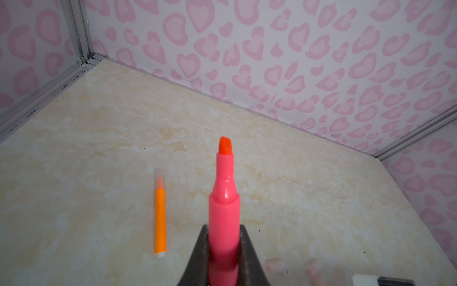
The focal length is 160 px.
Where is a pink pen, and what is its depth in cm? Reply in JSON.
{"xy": [224, 197], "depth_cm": 6.9}
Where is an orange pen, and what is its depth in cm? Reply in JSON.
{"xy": [161, 235], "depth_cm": 24.7}
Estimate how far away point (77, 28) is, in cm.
42.2
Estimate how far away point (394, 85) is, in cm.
51.9
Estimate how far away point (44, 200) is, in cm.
23.2
